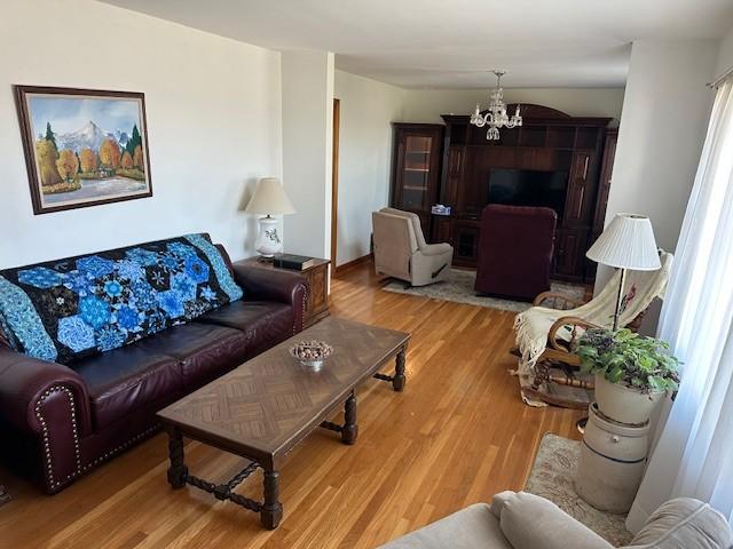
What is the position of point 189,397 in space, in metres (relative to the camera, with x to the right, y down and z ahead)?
(-0.87, 0.60, 2.50)

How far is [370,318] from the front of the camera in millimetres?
4949

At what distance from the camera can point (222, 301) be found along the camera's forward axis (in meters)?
3.80

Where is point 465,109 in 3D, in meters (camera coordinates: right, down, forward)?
(1.45, -2.43, 7.48)

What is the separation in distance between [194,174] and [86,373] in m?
1.93

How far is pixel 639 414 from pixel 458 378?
1581 mm

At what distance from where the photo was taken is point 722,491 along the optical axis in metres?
1.67

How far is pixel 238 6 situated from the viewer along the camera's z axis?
120 inches

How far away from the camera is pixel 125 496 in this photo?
7.92 feet

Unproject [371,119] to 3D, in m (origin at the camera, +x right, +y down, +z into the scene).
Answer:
(0.07, -2.08, 6.84)

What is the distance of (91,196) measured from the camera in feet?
10.7

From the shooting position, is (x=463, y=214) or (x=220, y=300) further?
(x=463, y=214)

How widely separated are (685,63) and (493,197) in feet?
11.8

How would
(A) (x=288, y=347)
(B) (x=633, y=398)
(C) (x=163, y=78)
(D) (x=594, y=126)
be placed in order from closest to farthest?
(B) (x=633, y=398)
(A) (x=288, y=347)
(C) (x=163, y=78)
(D) (x=594, y=126)

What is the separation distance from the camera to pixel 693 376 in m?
2.19

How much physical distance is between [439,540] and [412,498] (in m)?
0.85

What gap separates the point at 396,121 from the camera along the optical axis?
7.59m

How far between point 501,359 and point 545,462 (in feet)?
4.57

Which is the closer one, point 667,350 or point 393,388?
point 667,350

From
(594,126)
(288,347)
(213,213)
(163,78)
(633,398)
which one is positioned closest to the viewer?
(633,398)

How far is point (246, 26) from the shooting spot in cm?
364

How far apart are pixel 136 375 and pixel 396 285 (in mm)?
3822

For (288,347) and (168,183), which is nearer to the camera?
(288,347)
